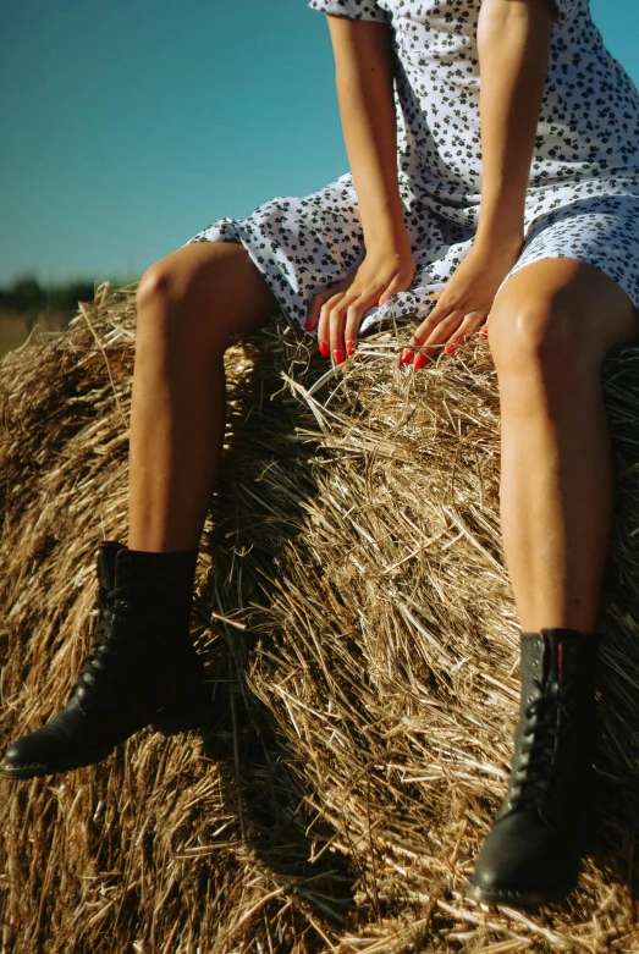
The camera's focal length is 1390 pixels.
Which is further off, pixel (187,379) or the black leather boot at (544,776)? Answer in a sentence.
Looking at pixel (187,379) and the black leather boot at (544,776), the one further back is pixel (187,379).
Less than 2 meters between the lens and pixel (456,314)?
yes
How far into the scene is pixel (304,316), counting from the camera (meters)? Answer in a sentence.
The camera sees pixel (304,316) at a depth of 1.723 meters.
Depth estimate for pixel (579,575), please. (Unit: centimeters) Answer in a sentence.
Measured from the camera, pixel (579,575) is 136.6 centimeters away.
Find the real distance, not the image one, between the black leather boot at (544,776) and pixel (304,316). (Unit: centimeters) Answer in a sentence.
Taking depth into account, the black leather boot at (544,776) and pixel (304,316) are 66.0 centimeters apart.
